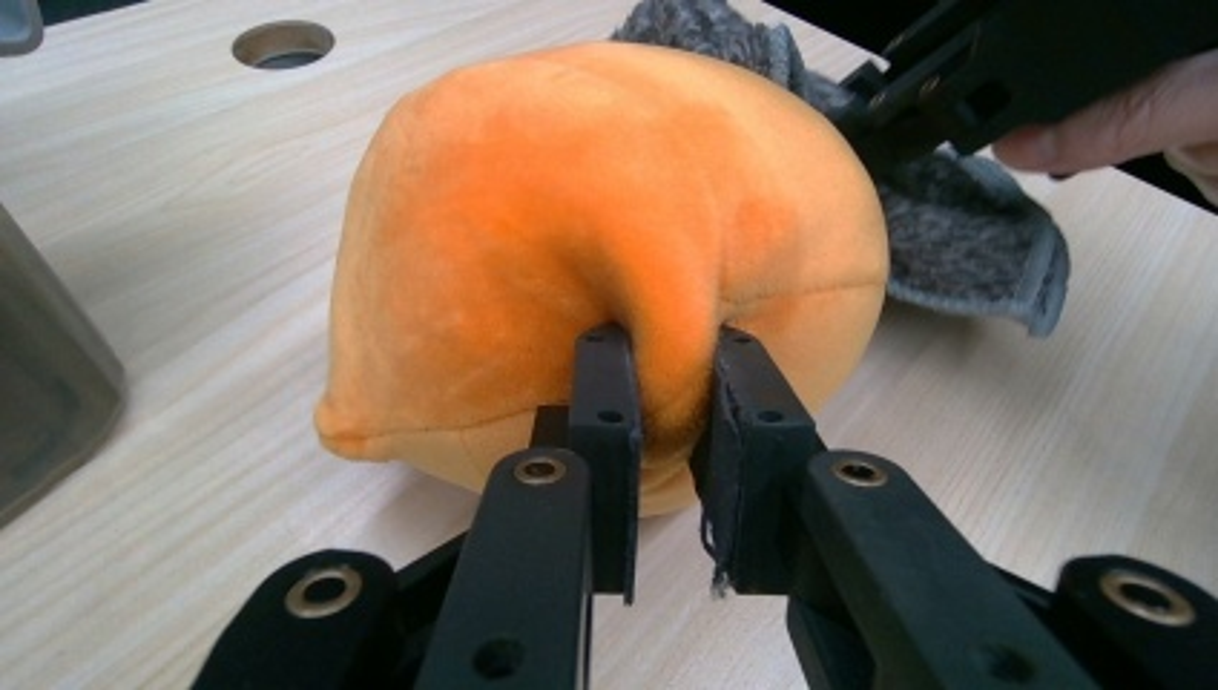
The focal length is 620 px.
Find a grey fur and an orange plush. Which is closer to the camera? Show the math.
Grey fur: pixel (963, 231), depth ≈ 18.2 cm
Orange plush: pixel (604, 245), depth ≈ 8.7 cm
Compare the depths: 8.7 < 18.2
Answer: orange plush
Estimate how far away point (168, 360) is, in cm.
20.2
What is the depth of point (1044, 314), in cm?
18.2
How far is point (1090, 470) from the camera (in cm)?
20.4
